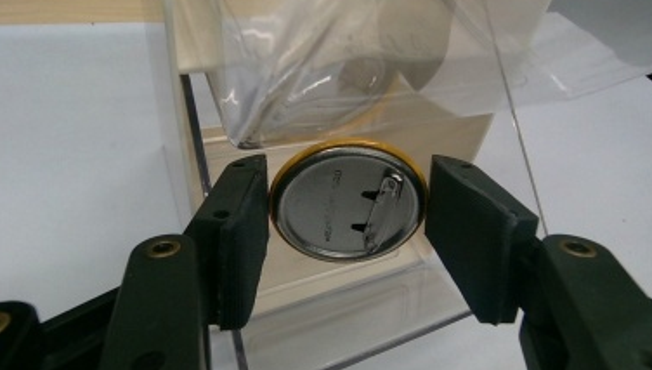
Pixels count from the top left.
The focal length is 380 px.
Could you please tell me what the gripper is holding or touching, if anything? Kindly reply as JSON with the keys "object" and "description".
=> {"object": "round pin badge", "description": "silver metal back with a pin clasp and a yellow-orange rim, between the two black jaws"}
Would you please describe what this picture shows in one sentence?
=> Two black gripper jaws hold a round metal pin badge, with its back facing the camera, above a clear plastic container, with clear plastic wrapping nearby on a white surface.
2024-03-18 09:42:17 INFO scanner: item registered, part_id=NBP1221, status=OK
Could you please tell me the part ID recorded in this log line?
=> The part ID recorded in the log line is NBP1221.
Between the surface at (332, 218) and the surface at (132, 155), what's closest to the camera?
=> the surface at (332, 218)
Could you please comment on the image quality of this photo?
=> The photo is somewhat dim and slightly soft and grainy, but the main objects are still easy to make out.
